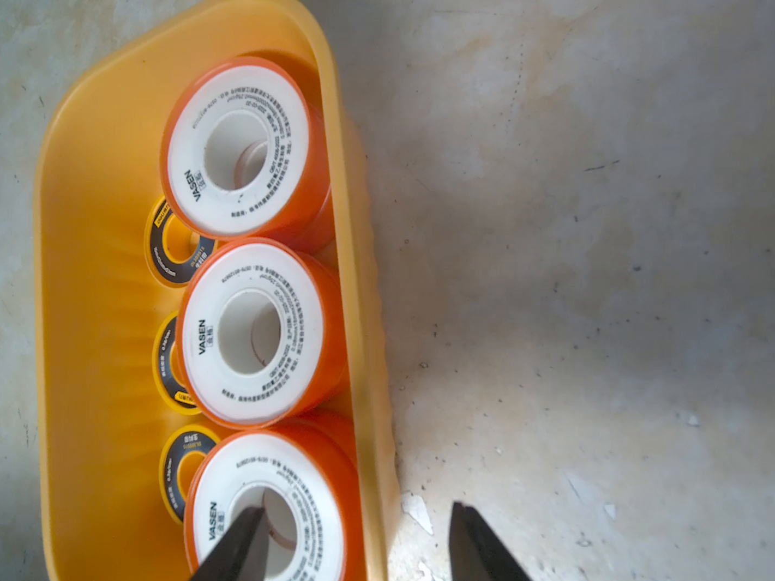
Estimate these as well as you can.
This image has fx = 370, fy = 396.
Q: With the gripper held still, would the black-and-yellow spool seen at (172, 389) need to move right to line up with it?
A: yes
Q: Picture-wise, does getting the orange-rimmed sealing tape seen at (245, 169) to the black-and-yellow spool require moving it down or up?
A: down
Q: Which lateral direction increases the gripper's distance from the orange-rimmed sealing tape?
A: right
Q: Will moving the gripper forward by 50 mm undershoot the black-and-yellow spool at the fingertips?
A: yes
